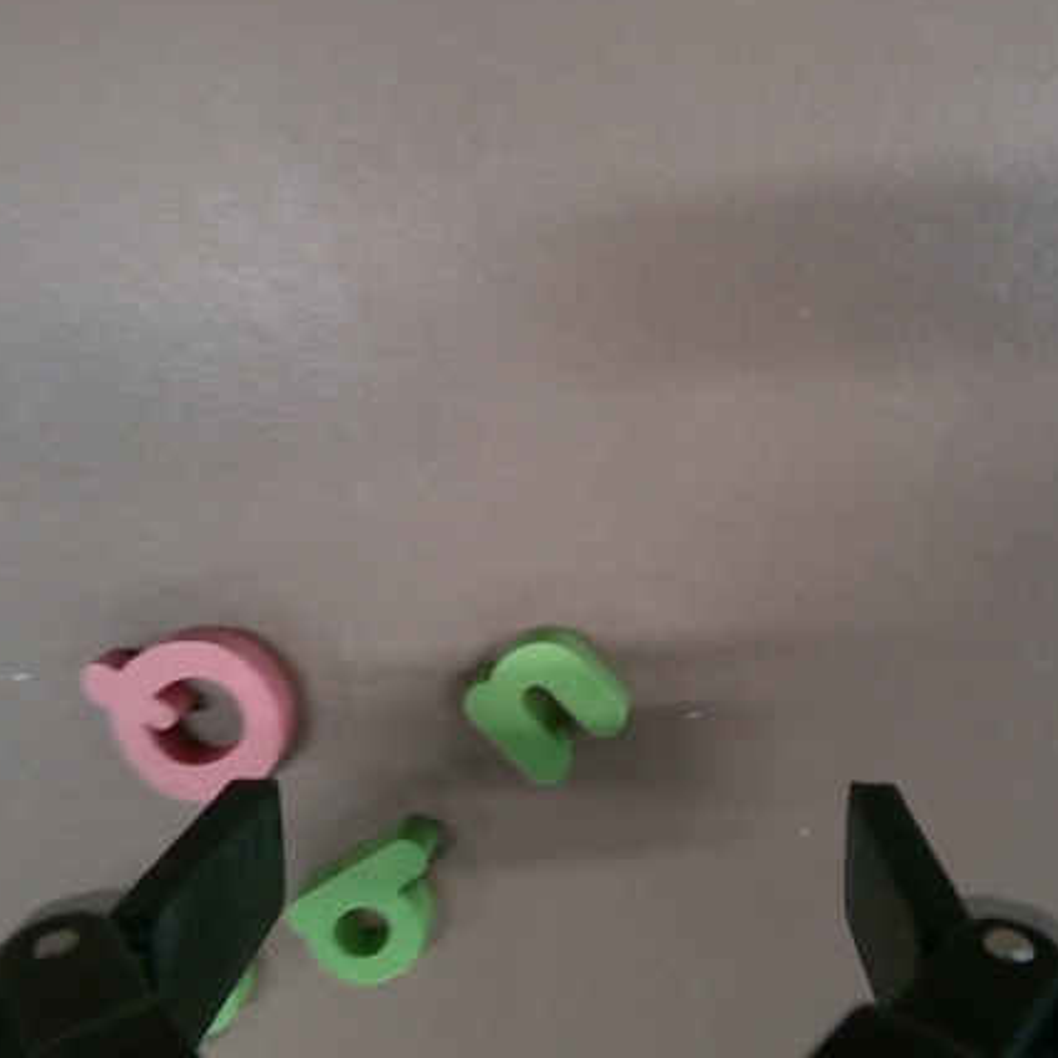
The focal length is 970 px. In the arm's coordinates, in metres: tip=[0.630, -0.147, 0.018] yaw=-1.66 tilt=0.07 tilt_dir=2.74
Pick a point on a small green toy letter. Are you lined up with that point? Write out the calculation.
Small green toy letter: at (547, 684)
Where the gripper would land: (573, 770)
Error right in the picture ≈ -0.003 m
Error up in the picture ≈ 0.022 m
Picture right, in the arm's axes = (cos(yaw), sin(yaw)) = (cos(-1.66), sin(-1.66)) = (-0.089, -0.996)
Picture up, in the arm's axes = (-sin(yaw), cos(yaw)) = (0.996, -0.089)
Move = error right × picture right + error up × picture up = -0.003 × (-0.089, -0.996) + 0.022 × (0.996, -0.089) = (0.022, 0.001) m
Target = tip + move = (0.630, -0.147) + (0.022, 0.001) = (0.652, -0.146) m
Distance to move = √(0.022² + 0.001²) = 0.022 m
Lined up (within 0.02 m)? 0.022 ≥ 0.02, so no
